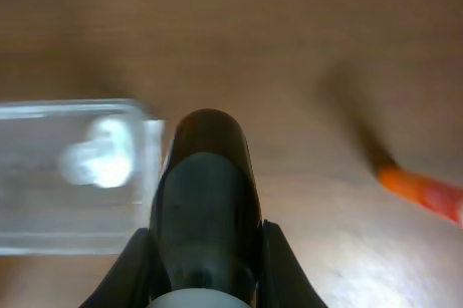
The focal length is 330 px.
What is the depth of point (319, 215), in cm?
35.8
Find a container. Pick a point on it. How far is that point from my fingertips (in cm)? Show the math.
Where the fingertips would meet: pixel (186, 245), depth: about 9.5 cm
Container: pixel (3, 178), depth: about 39.2 cm
Ahead = object depth - fingertip depth = 39.2 - 9.5 = 29.7 cm
Right of the fingertips: about -22.2 cm
Down from the fingertips: about 2.8 cm
Total distance = sqrt(ahead^2 + right^2 + down^2) = sqrt(29.7^2 + (-22.2)^2 + 2.8^2) = 37.2 cm
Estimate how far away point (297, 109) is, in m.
0.353
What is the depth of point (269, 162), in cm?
35.9
